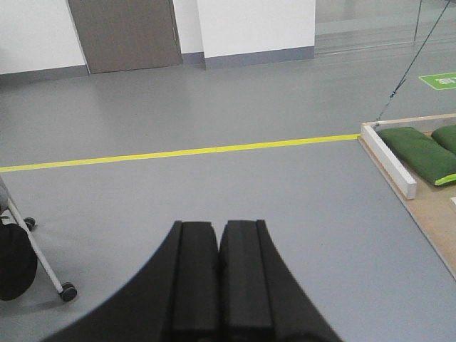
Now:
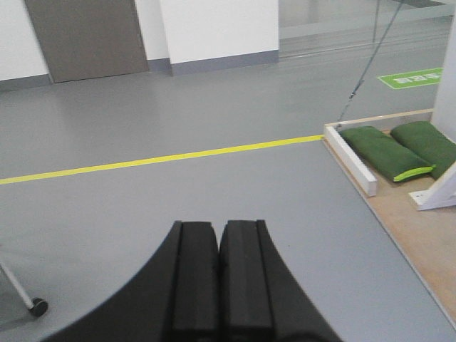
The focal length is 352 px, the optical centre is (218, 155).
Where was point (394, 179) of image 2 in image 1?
[435, 182]
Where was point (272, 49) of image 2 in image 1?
[307, 45]
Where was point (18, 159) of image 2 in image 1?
[55, 146]
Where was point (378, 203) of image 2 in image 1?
[417, 206]
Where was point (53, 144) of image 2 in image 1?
[87, 133]
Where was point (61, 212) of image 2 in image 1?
[94, 199]
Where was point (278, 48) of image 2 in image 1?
[313, 44]
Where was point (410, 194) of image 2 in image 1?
[451, 199]
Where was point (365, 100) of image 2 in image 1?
[405, 100]
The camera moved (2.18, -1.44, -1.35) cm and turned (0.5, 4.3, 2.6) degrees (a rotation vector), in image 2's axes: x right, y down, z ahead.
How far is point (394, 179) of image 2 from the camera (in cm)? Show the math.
In image 1: (435, 182)
Lens distortion: small
Corrected for the turn = (435, 182) rotated by (-0.5, -4.3, -2.6) degrees = (401, 175)
Parallax in x = 401 - 394 = 7 px, too small to triangulate
Depth by eye: about 145.4 cm
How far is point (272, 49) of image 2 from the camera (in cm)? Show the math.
In image 1: (307, 45)
Lens distortion: small
Corrected for the turn = (307, 45) rotated by (-0.5, -4.3, -2.6) degrees = (274, 47)
Parallax in x = 274 - 272 = 2 px, too small to triangulate
Depth by eye: about 308.3 cm
